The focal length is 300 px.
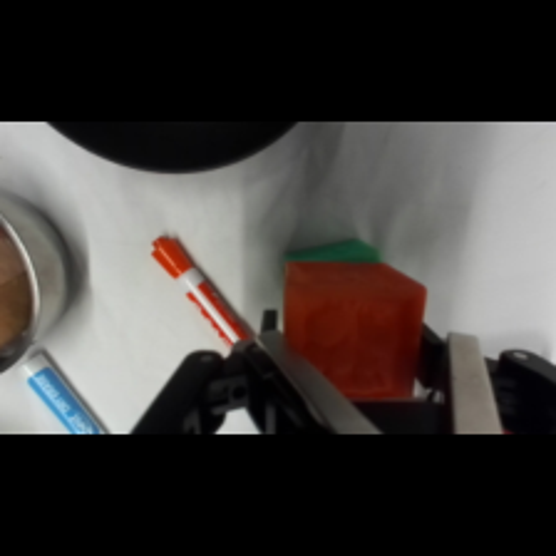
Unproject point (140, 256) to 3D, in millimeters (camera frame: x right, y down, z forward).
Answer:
(-99, -18, 215)

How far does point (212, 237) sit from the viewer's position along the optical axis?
0.21 m

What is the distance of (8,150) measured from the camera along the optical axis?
0.20 m

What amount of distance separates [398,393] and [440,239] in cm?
13.3

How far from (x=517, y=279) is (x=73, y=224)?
31.6 cm

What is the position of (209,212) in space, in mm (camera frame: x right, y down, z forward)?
(-48, -48, 207)

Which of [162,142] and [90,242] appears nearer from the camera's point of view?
[162,142]

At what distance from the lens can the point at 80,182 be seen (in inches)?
8.02

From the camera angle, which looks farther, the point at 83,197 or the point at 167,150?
the point at 83,197

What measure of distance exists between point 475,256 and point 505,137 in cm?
7.7

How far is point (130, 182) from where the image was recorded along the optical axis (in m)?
0.20

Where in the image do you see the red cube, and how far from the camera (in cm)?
(353, 328), 11.2 cm

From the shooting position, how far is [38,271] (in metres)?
0.17

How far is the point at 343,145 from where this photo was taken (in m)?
0.20

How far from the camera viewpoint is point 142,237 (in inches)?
8.32

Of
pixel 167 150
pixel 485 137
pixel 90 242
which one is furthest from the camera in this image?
pixel 90 242

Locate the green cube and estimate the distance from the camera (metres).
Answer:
(333, 251), 0.190 metres

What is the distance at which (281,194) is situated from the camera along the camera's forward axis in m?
0.20

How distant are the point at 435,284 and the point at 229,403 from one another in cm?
17.4
